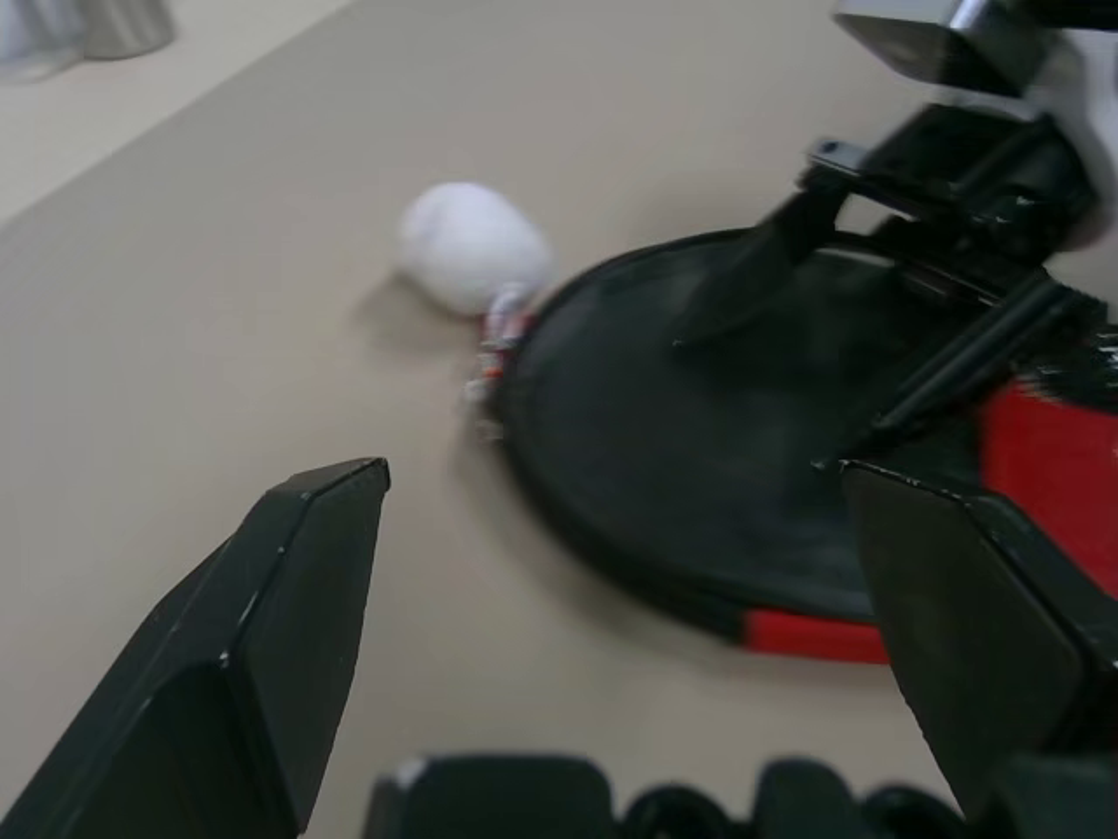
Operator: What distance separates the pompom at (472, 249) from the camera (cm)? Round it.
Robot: About 25 centimeters
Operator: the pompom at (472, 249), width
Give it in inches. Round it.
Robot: About 2 inches
